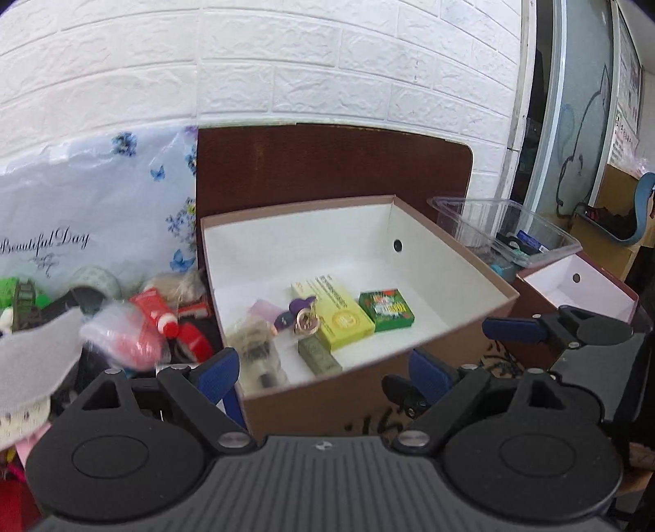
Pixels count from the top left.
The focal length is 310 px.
how far is it the surface at (529, 128) to the surface at (357, 203)
A rough figure will do. roughly 581 mm
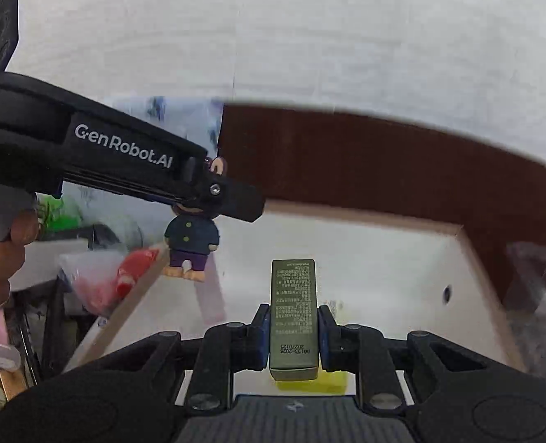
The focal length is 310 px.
how far is it the surface at (386, 70) to the surface at (457, 427)
A rough figure will do. roughly 352 mm
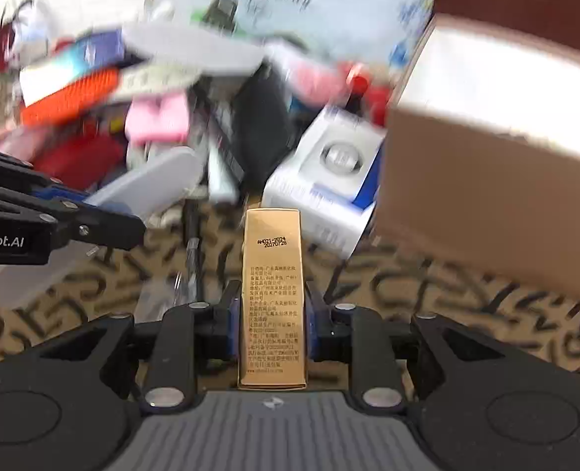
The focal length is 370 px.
how far is it the surface at (521, 124) to the surface at (233, 115)
A rough figure will do. roughly 346 mm
